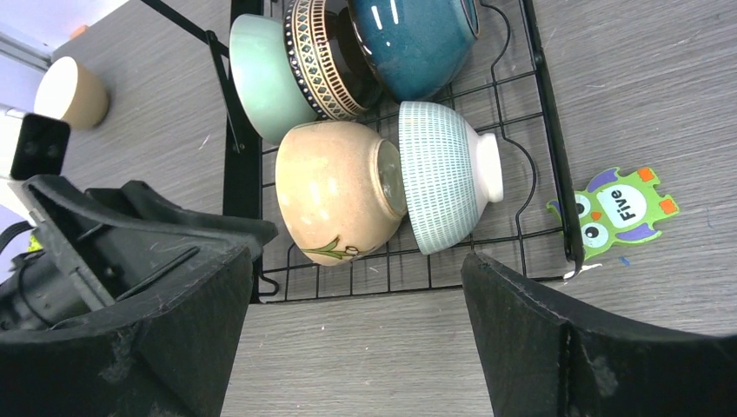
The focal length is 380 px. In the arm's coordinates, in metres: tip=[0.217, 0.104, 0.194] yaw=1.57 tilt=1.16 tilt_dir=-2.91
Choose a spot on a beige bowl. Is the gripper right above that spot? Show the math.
Beige bowl: pixel (339, 169)
Spot straight below the gripper: (463, 281)
Offset right in the picture ≈ -0.051 m
Offset up in the picture ≈ 0.068 m
Picture right, in the arm's axes = (cos(yaw), sin(yaw)) = (cos(1.57), sin(1.57)) = (0.001, 1.000)
Picture up, in the arm's axes = (-sin(yaw), cos(yaw)) = (-1.000, 0.001)
Move = offset right * picture right + offset up * picture up = -0.051 * (0.001, 1.000) + 0.068 * (-1.000, 0.001) = (-0.068, -0.051) m
Target = tip + move = (0.217, 0.104) + (-0.068, -0.051) = (0.149, 0.053) m
Distance to move = sqrt((-0.068)^2 + (-0.051)^2) = 0.085 m
Lined up (within 0.02 m)? 0.085 >= 0.02, so no
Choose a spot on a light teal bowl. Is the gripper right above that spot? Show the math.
Light teal bowl: pixel (451, 165)
Spot straight below the gripper: (463, 281)
Offset right in the picture ≈ 0.020 m (as if seen from straight overhead; perspective puts the point's pixel left of the landing spot)
Offset up in the picture ≈ 0.063 m
Picture right, in the arm's axes = (cos(yaw), sin(yaw)) = (cos(1.57), sin(1.57)) = (0.001, 1.000)
Picture up, in the arm's axes = (-sin(yaw), cos(yaw)) = (-1.000, 0.001)
Move = offset right * picture right + offset up * picture up = 0.020 * (0.001, 1.000) + 0.063 * (-1.000, 0.001) = (-0.063, 0.020) m
Target = tip + move = (0.217, 0.104) + (-0.063, 0.020) = (0.154, 0.124) m
Distance to move = sqrt((-0.063)^2 + 0.020^2) = 0.066 m
Lined up (within 0.02 m)? 0.066 >= 0.02, so no
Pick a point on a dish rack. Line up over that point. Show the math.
Dish rack: pixel (288, 275)
Spot straight below the gripper: (463, 281)
Offset right in the picture ≈ -0.178 m
Offset up in the picture ≈ 0.009 m
Picture right, in the arm's axes = (cos(yaw), sin(yaw)) = (cos(1.57), sin(1.57)) = (0.001, 1.000)
Picture up, in the arm's axes = (-sin(yaw), cos(yaw)) = (-1.000, 0.001)
Move = offset right * picture right + offset up * picture up = -0.178 * (0.001, 1.000) + 0.009 * (-1.000, 0.001) = (-0.009, -0.178) m
Target = tip + move = (0.217, 0.104) + (-0.009, -0.178) = (0.208, -0.074) m
Distance to move = sqrt((-0.009)^2 + (-0.178)^2) = 0.178 m
Lined up already (within 0.02 m)? 0.178 >= 0.02, so no
